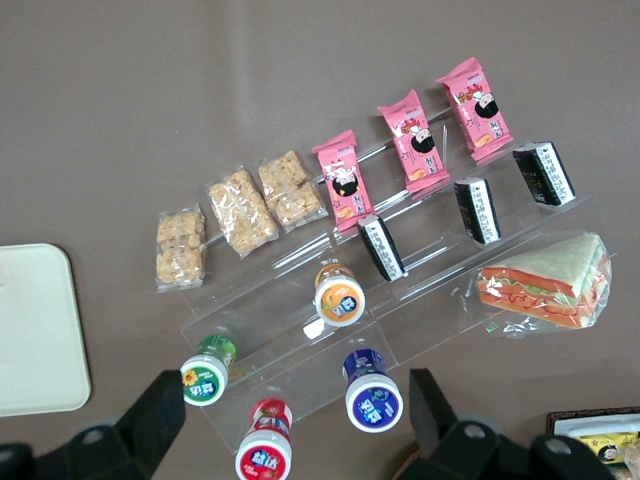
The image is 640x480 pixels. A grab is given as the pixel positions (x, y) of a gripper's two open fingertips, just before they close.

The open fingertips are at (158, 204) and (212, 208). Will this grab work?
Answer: No

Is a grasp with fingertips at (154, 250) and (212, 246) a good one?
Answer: Yes

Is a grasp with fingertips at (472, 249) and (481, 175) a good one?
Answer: No

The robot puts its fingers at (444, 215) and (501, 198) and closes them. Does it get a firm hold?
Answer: Yes

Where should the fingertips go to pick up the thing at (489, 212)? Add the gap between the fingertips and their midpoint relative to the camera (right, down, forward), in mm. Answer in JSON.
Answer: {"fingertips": [[447, 219], [501, 202]], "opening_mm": 68, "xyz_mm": [182, -36, 464]}

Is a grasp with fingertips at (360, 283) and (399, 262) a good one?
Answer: No

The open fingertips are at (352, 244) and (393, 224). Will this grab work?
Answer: Yes

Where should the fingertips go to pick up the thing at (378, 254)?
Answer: [[360, 255], [397, 236]]

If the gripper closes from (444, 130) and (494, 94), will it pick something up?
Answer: Yes

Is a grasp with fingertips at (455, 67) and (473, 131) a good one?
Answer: No

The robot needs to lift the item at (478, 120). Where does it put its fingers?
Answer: [[446, 139], [498, 99]]

